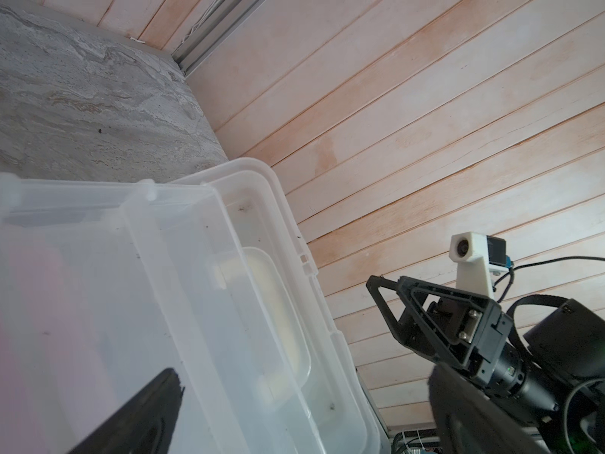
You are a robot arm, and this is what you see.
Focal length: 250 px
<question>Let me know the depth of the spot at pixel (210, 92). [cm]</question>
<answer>56.9</answer>
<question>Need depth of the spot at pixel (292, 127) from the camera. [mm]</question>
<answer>548</answer>
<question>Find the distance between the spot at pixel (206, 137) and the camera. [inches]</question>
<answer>19.2</answer>
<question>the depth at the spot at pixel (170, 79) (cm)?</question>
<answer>46.2</answer>
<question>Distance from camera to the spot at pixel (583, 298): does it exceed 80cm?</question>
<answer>no</answer>
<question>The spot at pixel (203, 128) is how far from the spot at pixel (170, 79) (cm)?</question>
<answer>8.9</answer>
